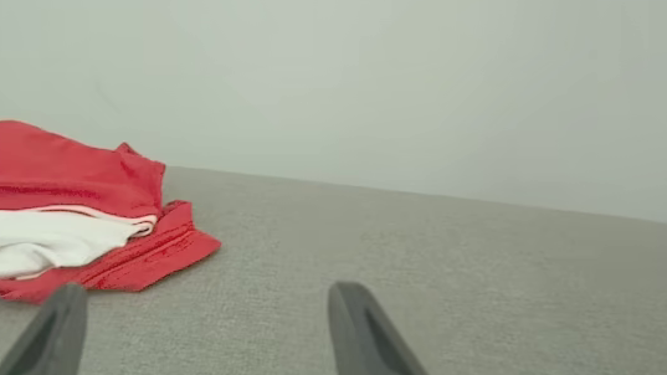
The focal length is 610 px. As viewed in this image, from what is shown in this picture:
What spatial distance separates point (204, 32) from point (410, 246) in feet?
1.235

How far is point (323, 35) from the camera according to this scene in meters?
0.666

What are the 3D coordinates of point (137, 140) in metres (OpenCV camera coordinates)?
(-0.230, -0.058, 0.696)

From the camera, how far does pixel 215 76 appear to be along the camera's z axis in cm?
67.7

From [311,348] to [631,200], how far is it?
21.19 inches

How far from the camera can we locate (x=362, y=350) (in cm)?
9.2

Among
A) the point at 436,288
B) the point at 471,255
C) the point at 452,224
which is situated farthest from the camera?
the point at 452,224

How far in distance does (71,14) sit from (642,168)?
634 mm

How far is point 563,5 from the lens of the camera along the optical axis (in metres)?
0.663

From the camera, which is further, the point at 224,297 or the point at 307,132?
the point at 307,132

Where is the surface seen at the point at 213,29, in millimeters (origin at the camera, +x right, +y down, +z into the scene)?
(-130, -170, 663)

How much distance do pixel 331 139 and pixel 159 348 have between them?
444 mm

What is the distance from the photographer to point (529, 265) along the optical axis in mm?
408

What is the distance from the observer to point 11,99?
68.0cm

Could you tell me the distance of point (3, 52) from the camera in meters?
0.664

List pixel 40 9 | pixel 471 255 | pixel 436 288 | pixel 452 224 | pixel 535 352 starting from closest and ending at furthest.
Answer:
pixel 535 352, pixel 436 288, pixel 471 255, pixel 452 224, pixel 40 9

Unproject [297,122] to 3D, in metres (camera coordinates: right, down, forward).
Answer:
(-0.042, -0.072, 0.693)

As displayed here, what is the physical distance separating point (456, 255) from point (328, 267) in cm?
8.9

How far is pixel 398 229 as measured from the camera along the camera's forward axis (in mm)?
438

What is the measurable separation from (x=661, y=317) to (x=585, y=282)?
0.044 metres

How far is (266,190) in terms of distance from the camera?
1.592ft

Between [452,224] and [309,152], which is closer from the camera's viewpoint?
[452,224]

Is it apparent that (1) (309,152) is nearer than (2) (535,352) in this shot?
No
